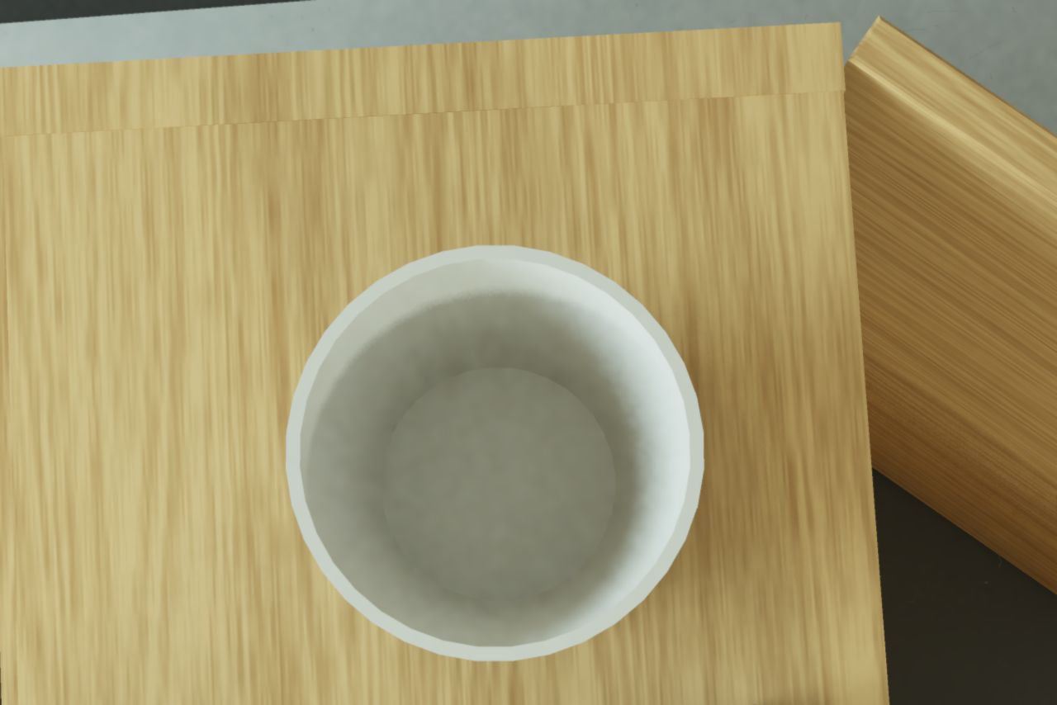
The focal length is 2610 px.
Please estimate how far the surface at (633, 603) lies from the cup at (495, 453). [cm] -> Approximately 8.9 centimetres.
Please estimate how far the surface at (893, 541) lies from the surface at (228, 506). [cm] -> Approximately 56.2 centimetres.
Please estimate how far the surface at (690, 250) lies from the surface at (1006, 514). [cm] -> Approximately 44.2 centimetres.
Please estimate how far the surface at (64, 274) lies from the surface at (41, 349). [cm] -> Approximately 1.9 centimetres.
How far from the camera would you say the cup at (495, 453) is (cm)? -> Approximately 63.1 centimetres.
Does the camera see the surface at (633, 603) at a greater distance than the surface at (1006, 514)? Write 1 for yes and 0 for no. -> 0
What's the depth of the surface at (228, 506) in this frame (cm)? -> Approximately 63.3 centimetres.
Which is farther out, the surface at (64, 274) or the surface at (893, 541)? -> The surface at (893, 541).
